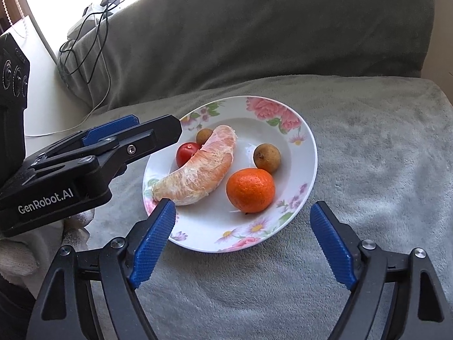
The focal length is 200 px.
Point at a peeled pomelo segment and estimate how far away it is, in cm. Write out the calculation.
Location: (197, 171)
Edge pixels: (188, 159), (215, 189)
Apparent span = sqrt((215 - 188)^2 + (189 - 159)^2) = 40 px
True span ≈ 4.0 cm
Distance from the camera = focal length * true span / apparent span = 200 * 4.0 / 40 = 20.0 cm
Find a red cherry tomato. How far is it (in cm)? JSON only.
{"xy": [187, 152], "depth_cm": 20.8}
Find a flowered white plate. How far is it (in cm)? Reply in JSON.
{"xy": [207, 237], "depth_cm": 15.4}
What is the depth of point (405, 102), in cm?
20.4
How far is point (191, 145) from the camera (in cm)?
21.3
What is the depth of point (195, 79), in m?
0.36
